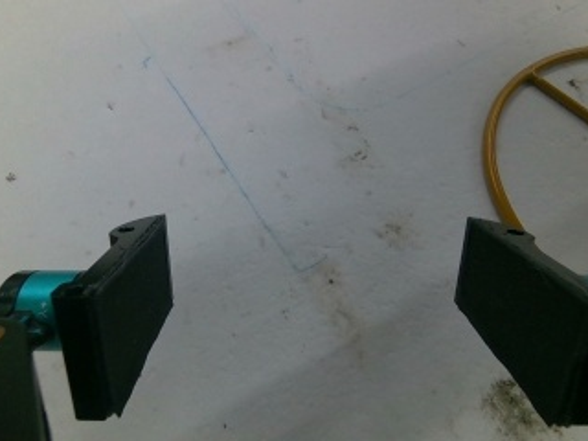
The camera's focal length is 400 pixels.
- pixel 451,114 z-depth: 8 inches
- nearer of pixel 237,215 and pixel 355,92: pixel 237,215
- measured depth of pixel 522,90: 8 inches
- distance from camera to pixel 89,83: 8 inches
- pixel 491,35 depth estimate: 9 inches
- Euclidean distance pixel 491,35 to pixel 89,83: 9 inches
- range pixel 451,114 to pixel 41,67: 9 inches
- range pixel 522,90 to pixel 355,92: 3 inches
